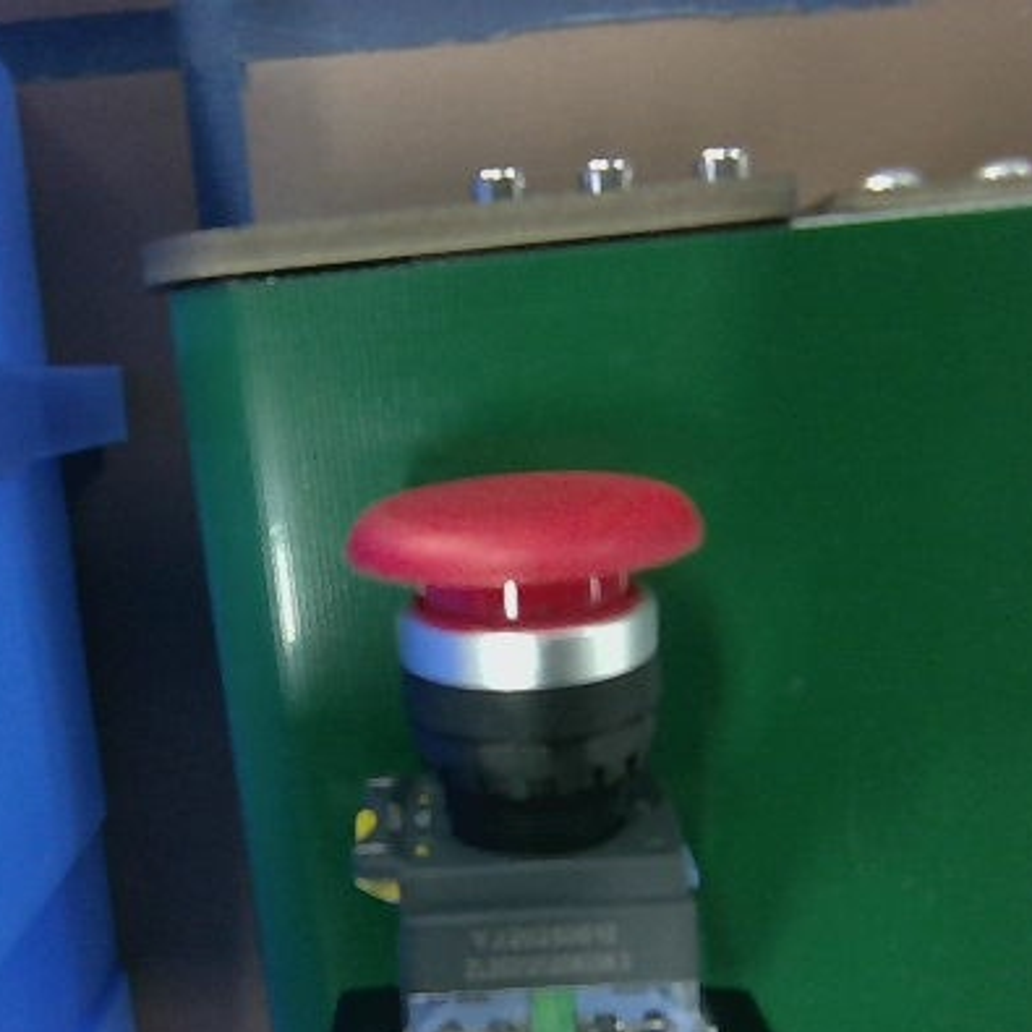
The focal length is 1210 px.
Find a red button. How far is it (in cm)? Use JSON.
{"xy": [531, 549], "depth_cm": 12.7}
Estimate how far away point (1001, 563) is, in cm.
15.5
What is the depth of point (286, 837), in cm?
16.5
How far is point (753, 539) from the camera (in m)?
0.155
